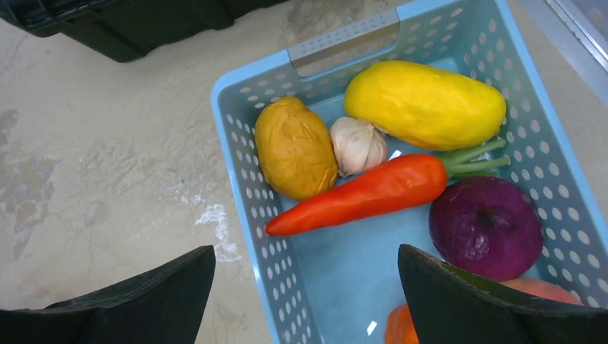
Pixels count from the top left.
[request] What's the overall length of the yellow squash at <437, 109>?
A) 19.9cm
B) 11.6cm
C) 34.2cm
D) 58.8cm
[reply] B
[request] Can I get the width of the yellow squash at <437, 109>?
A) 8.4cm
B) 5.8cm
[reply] B
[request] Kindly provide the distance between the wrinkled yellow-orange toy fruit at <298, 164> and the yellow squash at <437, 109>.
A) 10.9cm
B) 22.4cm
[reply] A
